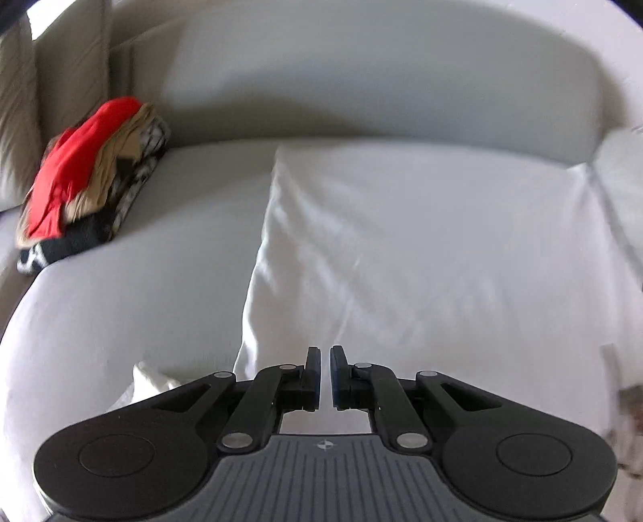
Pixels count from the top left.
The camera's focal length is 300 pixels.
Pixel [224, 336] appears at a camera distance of 0.19 m.
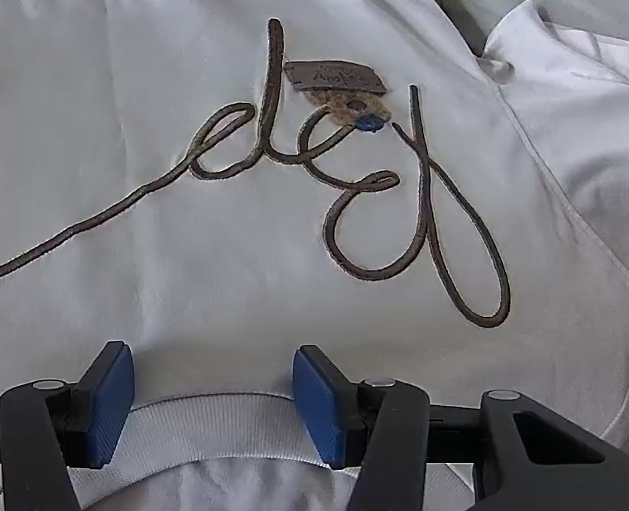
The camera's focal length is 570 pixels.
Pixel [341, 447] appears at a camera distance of 0.10 m.
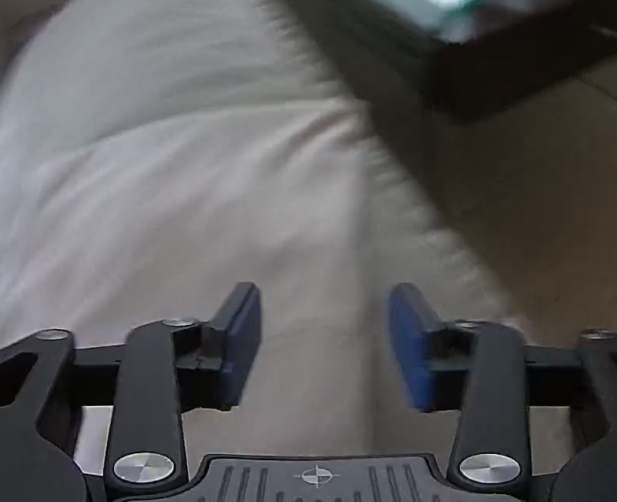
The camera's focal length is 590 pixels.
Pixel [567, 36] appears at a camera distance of 0.52 m.
